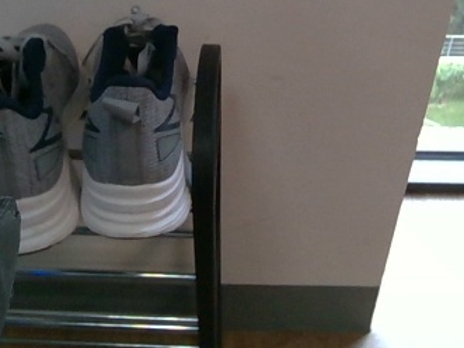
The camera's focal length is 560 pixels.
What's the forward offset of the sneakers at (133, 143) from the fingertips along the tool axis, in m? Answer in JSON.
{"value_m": 0.225}

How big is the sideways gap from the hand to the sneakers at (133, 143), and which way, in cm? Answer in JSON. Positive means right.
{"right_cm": -5.6}

